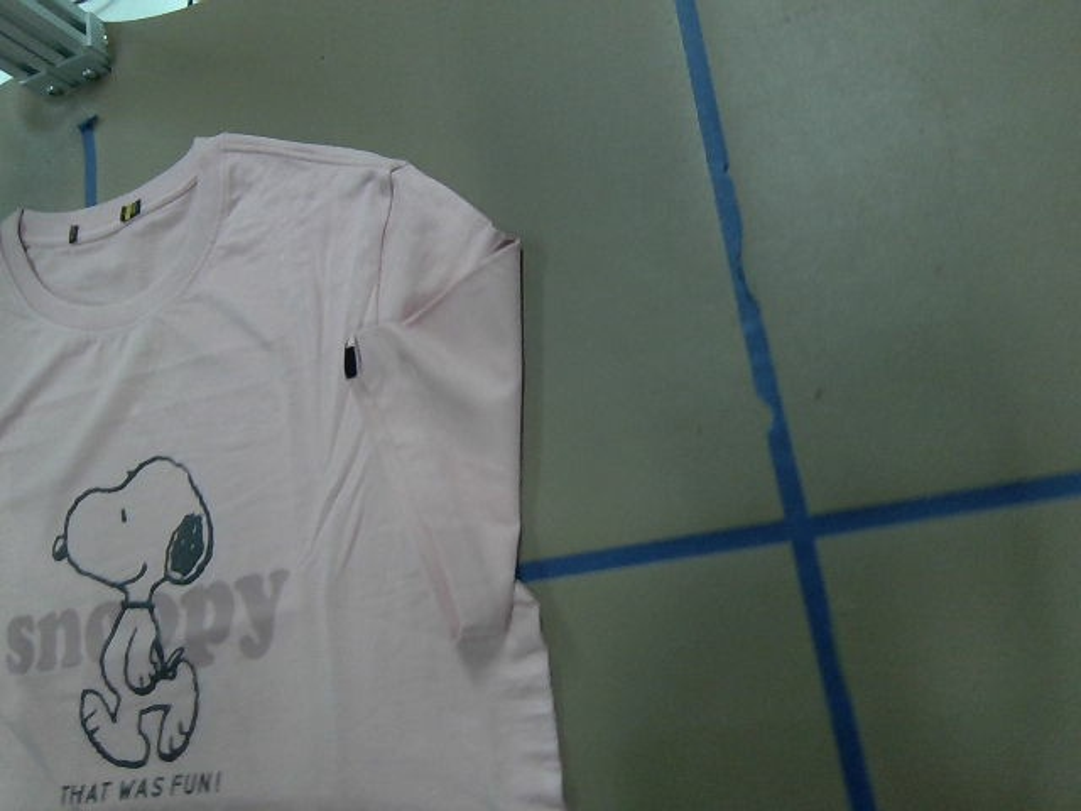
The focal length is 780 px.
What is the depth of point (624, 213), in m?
0.395
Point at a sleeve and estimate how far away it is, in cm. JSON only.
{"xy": [441, 353], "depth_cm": 41.0}
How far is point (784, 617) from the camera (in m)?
0.339
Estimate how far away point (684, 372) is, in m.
0.371
